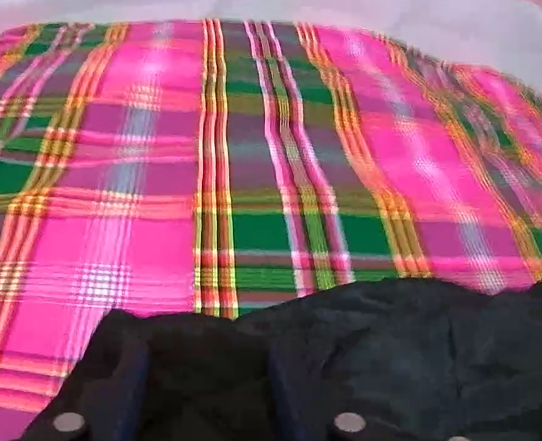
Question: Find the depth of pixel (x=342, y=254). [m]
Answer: 0.249 m.

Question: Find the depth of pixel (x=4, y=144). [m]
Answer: 0.267 m.

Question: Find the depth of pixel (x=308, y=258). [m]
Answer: 0.242 m.

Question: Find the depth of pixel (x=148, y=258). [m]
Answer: 0.222 m.

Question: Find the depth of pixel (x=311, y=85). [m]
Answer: 0.404 m.

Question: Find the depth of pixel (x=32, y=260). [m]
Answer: 0.202 m.

